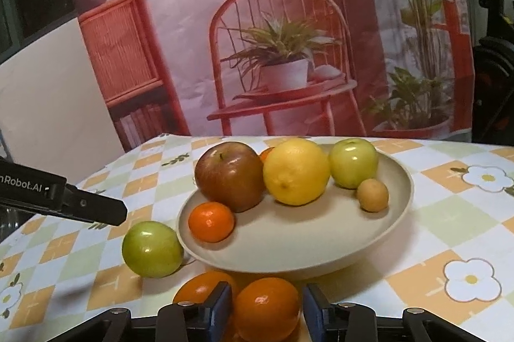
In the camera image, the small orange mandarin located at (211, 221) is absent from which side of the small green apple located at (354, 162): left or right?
Right
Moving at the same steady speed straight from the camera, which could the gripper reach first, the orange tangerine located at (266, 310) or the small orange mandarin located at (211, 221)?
The orange tangerine
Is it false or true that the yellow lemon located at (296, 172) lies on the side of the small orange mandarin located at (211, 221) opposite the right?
False
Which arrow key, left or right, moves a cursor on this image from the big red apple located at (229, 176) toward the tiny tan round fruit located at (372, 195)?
Right
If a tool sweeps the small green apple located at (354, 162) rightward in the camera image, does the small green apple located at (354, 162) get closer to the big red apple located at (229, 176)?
No
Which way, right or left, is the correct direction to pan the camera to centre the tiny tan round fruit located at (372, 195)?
Right
